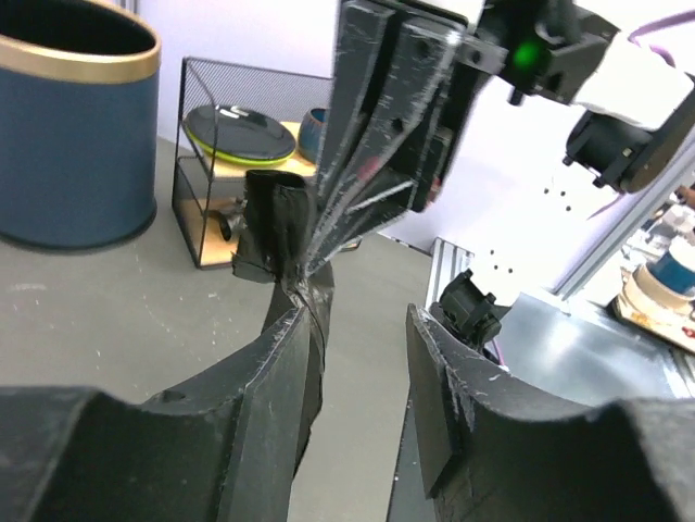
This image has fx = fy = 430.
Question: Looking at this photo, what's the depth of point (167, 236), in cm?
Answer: about 66.0 cm

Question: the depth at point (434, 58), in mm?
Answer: about 172 mm

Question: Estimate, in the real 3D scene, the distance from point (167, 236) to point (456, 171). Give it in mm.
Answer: about 539 mm

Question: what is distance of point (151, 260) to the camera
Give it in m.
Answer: about 0.616 m

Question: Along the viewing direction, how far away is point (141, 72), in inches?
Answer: about 19.5 in

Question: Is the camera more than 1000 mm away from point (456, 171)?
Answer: no

